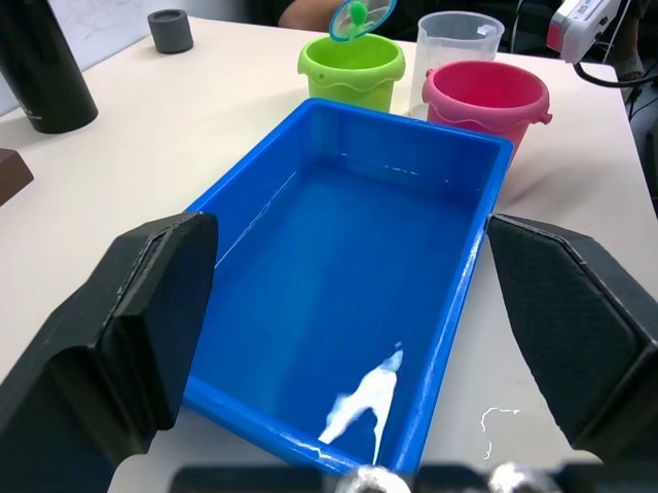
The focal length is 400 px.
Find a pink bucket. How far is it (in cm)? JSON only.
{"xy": [495, 98], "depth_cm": 39.4}
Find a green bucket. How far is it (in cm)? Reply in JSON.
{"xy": [357, 71], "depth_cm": 37.4}
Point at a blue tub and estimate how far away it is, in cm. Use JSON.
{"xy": [321, 195], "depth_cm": 34.9}
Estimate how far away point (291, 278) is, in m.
0.284
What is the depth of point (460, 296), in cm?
20.4
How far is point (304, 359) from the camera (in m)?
0.238
